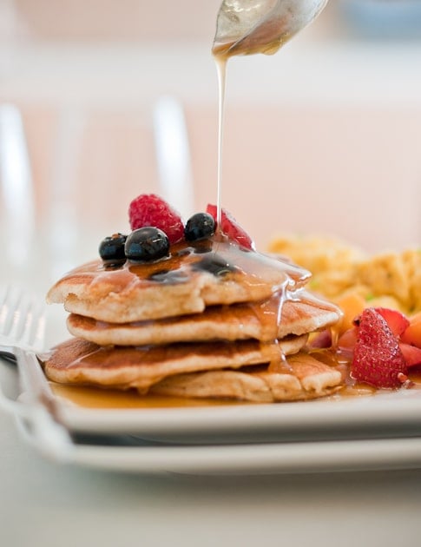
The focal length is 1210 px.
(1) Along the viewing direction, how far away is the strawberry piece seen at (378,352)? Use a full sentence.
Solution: The picture puts the strawberry piece seen at (378,352) at a depth of 40.0 cm.
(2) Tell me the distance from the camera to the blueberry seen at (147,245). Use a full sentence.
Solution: The blueberry seen at (147,245) is at a depth of 39.1 cm.
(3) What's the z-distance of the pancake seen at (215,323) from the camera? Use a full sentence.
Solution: The pancake seen at (215,323) is at a depth of 36.6 cm.
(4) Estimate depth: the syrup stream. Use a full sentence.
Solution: The syrup stream sits 41.8 cm from the camera.
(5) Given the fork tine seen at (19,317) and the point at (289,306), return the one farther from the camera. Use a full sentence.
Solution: Of the pair the fork tine seen at (19,317) and the point at (289,306), the one farther out is the fork tine seen at (19,317).
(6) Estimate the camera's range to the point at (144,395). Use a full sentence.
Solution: In this image, the depth of the point at (144,395) is roughly 36.7 cm.
